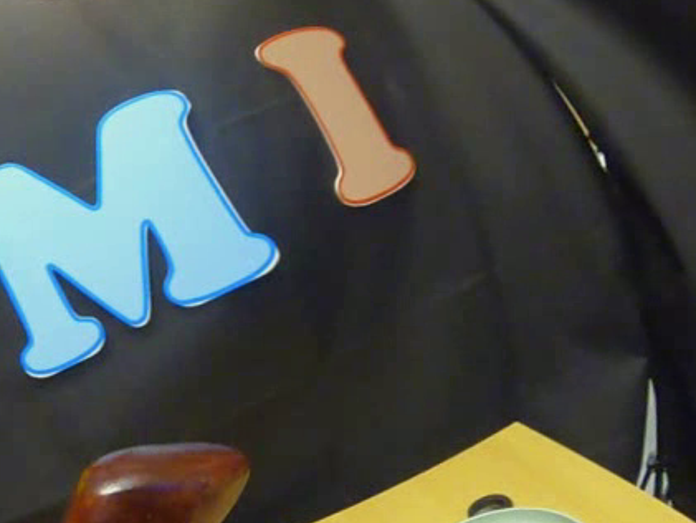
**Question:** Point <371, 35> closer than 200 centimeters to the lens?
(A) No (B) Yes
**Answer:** (B) Yes

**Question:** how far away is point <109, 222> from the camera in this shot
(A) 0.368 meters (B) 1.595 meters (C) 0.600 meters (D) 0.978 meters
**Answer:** (C) 0.600 meters

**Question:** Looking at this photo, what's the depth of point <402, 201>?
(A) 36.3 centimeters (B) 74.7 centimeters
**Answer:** (B) 74.7 centimeters

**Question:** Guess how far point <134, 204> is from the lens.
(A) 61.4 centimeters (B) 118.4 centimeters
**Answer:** (A) 61.4 centimeters

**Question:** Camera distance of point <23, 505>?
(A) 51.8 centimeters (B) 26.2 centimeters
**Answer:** (A) 51.8 centimeters

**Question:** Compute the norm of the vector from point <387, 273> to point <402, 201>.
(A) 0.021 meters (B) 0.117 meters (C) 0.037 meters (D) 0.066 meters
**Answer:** (B) 0.117 meters

